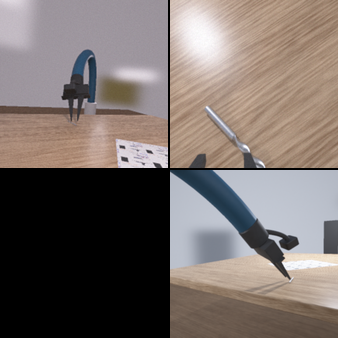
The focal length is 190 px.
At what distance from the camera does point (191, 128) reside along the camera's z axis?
0.390ft

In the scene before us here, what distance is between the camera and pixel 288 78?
12.5cm

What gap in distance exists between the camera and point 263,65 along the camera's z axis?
13.3cm

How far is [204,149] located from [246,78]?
52mm

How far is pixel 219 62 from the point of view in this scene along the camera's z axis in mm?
139

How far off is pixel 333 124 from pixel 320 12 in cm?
8.5

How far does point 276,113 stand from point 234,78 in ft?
0.122

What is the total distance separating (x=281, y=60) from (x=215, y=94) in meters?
0.050

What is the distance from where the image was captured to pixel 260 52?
13.8 centimetres

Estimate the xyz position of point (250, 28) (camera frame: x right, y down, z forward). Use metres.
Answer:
(-0.003, -0.043, 0.150)

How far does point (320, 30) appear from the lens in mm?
139

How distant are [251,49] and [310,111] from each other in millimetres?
60

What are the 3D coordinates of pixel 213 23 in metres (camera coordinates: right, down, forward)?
(-0.034, -0.051, 0.158)

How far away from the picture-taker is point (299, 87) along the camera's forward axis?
12.1cm

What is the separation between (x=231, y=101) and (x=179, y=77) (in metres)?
0.046

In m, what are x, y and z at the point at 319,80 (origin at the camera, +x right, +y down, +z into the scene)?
(0.040, -0.002, 0.122)

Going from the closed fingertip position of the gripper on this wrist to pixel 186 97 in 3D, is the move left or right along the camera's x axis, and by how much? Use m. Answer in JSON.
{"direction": "left", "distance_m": 0.031}

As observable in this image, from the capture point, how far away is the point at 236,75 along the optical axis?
0.132 meters

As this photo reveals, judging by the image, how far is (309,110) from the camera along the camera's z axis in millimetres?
114

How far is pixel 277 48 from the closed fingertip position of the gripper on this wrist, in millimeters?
80
